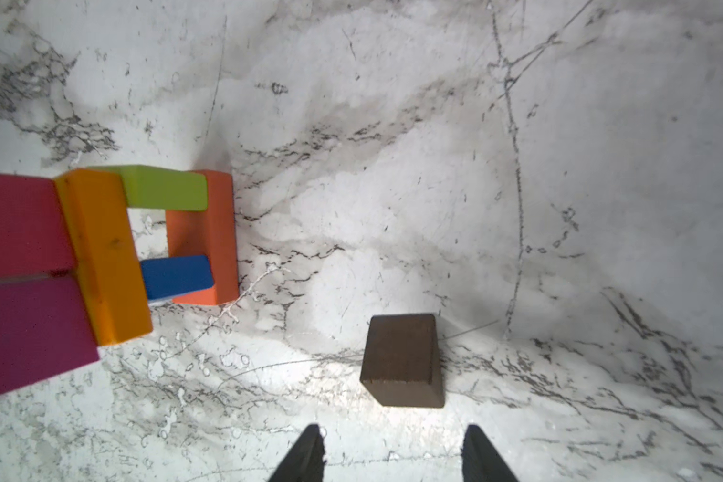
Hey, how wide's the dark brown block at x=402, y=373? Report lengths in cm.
3.0 centimeters
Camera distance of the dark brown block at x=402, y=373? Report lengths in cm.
11.9 centimeters
